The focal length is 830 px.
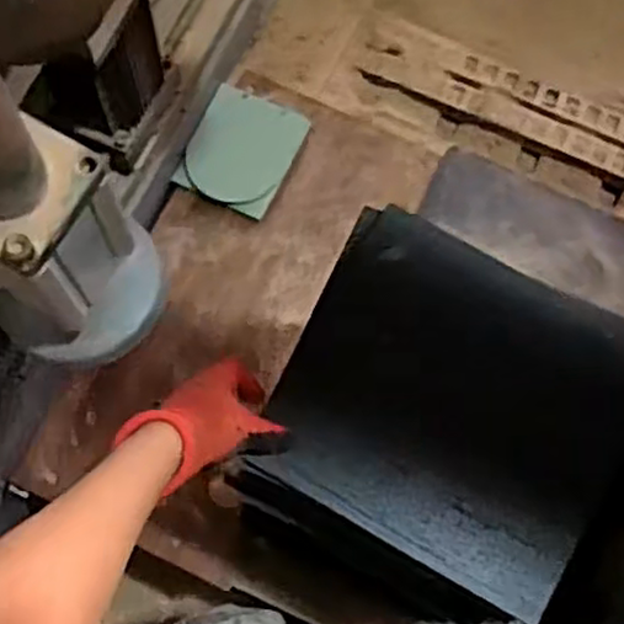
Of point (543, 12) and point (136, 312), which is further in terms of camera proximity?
point (543, 12)

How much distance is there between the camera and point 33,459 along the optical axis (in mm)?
1094

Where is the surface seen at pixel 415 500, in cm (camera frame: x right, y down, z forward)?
(8.6, 15.8, 68.8)

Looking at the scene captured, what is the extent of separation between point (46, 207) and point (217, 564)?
2.624 feet

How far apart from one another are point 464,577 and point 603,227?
0.716 meters

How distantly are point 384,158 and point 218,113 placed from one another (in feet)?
0.840

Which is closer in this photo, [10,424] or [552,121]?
[10,424]

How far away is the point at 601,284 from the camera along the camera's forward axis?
4.021 feet

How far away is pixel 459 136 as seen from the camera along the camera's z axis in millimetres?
1554

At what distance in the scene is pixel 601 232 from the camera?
1.227m

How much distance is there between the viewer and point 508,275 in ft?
2.371

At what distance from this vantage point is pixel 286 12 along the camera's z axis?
4.983 feet

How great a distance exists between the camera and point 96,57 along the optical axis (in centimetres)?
86.1

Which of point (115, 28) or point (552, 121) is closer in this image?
point (115, 28)

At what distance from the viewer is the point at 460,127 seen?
155.9 cm

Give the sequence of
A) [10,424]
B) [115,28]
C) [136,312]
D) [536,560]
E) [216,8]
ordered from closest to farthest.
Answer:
[136,312]
[536,560]
[115,28]
[10,424]
[216,8]

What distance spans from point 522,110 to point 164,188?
2.303 ft

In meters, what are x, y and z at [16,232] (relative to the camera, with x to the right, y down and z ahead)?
(-0.127, -0.034, 0.359)

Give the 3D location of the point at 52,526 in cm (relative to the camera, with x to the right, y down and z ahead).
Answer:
(-14.4, 11.9, 45.1)

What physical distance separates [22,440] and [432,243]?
24.30 inches

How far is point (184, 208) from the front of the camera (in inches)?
47.81

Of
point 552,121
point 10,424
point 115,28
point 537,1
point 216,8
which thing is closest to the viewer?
point 115,28

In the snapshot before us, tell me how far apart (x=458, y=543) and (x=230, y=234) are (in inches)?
25.56
